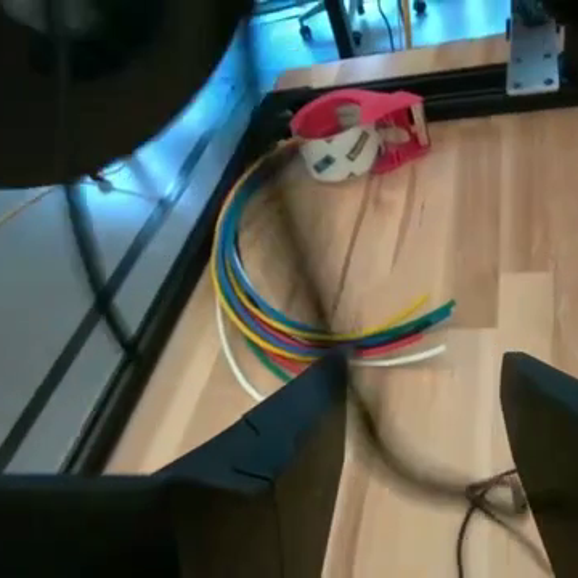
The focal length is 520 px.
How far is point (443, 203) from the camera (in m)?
0.47
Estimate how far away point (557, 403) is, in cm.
7.8
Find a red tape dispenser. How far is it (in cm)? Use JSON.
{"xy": [360, 127], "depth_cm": 49.2}
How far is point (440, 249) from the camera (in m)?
0.43
